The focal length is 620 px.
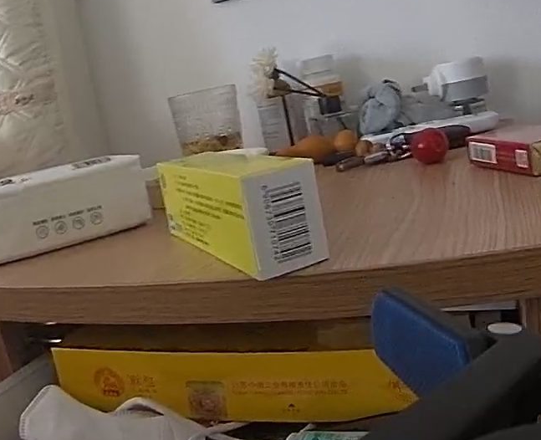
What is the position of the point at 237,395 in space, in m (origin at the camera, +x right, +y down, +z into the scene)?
(-0.017, 0.106, 0.365)

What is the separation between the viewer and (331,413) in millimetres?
356

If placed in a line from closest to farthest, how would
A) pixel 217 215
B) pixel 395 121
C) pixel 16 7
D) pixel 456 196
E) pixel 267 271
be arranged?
pixel 267 271
pixel 217 215
pixel 456 196
pixel 395 121
pixel 16 7

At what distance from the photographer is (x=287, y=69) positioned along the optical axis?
0.694 metres

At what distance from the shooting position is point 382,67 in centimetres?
69.7

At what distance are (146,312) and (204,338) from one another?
0.062 meters

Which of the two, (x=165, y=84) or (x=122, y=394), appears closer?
(x=122, y=394)

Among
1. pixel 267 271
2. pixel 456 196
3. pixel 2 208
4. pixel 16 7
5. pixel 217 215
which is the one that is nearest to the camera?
pixel 267 271

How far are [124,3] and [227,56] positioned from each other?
0.524 ft

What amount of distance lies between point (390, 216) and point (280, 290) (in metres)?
0.098

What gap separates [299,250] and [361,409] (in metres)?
0.116

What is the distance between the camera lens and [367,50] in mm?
696

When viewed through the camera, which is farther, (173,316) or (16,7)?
(16,7)

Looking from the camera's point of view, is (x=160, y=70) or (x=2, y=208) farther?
(x=160, y=70)

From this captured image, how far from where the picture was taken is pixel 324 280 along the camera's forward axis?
0.292 m

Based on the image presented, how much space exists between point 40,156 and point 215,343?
434 millimetres

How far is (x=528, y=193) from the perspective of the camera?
34.5 centimetres

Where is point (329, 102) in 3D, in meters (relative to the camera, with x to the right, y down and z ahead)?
(0.064, -0.122, 0.645)

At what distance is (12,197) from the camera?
0.415m

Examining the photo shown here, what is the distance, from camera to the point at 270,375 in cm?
35.7

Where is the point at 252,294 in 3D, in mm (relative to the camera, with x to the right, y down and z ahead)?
(-9, 37, 307)

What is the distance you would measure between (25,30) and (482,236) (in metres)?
0.606

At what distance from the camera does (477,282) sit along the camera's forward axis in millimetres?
270
